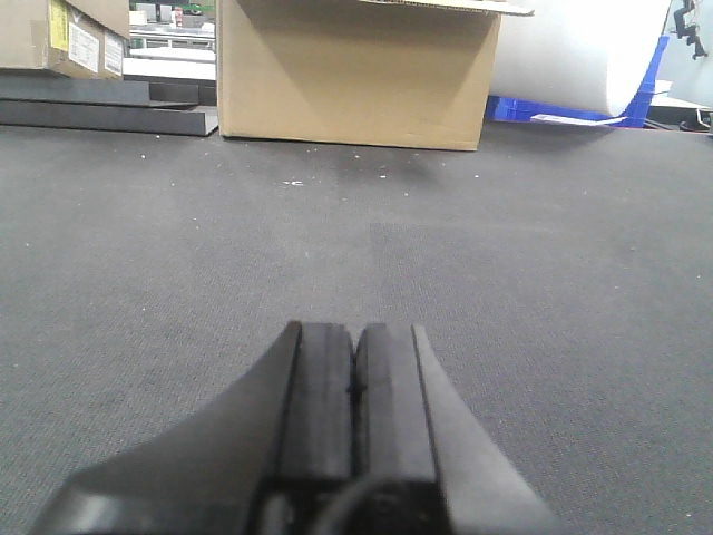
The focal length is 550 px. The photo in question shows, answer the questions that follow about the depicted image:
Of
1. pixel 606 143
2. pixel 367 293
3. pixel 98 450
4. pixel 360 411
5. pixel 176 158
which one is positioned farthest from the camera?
pixel 606 143

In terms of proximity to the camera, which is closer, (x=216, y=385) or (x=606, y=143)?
(x=216, y=385)

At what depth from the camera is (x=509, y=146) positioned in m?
1.03

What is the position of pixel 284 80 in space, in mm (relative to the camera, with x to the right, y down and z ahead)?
(-98, -256, 883)

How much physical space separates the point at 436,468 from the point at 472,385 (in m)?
0.29

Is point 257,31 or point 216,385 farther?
point 257,31

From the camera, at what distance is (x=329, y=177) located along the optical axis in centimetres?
75.6

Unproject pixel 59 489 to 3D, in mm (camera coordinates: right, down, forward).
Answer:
(-115, 100, 221)

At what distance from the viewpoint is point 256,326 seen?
0.39 m

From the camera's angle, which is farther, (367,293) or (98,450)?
(367,293)

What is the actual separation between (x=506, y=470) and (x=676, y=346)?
408 mm

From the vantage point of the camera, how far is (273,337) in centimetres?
38.1

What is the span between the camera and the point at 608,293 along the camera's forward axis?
48.3 cm

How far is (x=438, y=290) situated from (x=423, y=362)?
0.37 meters

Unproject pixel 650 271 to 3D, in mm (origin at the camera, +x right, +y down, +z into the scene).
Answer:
(295, 30, 536)

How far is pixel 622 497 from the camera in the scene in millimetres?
271

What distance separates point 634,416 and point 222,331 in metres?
0.27

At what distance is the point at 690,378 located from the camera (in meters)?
0.37

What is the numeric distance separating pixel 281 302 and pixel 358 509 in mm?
361

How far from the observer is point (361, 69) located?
895 millimetres

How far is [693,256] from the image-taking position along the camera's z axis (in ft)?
1.90

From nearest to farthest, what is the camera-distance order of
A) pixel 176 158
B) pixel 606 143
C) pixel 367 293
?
pixel 367 293 → pixel 176 158 → pixel 606 143

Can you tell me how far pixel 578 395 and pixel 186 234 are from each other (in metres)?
0.37
